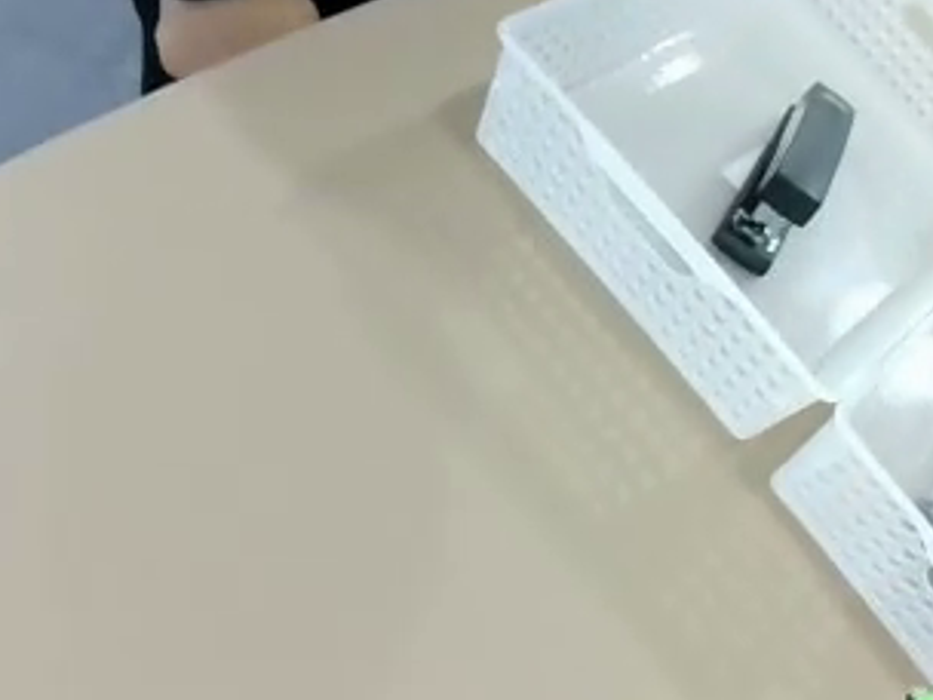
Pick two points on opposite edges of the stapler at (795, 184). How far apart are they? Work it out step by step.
Real size ≈ 3.9 cm
Edge pixels: (755, 161), (824, 202)
Size in pixels = √((824 - 755)² + (202 - 161)²) = 80 px
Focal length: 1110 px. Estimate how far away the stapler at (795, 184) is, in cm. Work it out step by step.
Depth = focal length × real size / size in pixels = 1110 × 3.9 / 80 = 54.1 cm
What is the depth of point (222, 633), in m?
0.40
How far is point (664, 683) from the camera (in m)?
0.45
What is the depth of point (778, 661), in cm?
46.5
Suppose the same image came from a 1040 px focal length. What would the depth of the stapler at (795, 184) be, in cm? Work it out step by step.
Depth = focal length × real size / size in pixels = 1040 × 3.9 / 80 = 50.7 cm
